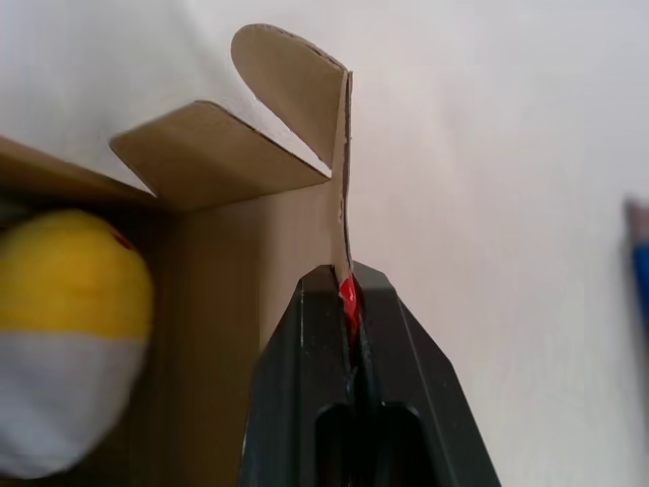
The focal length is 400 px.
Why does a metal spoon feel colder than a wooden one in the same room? Metal conducts heat away from your hand faster than wood does.
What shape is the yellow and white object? Rounded, like an egg
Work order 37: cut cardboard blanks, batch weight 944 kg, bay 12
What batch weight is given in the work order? 944 kg
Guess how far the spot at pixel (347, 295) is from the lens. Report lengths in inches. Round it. 3 inches
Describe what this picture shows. A dark two-fingered gripper is at the edge of an open cardboard box that has a yellow and white rounded object inside, all on a pale surface, with part of a blue item at the right.
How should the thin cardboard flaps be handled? Hold them gently and fold them only along their creases so they don't bend or tear.
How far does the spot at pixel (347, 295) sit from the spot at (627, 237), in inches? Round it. 6 inches
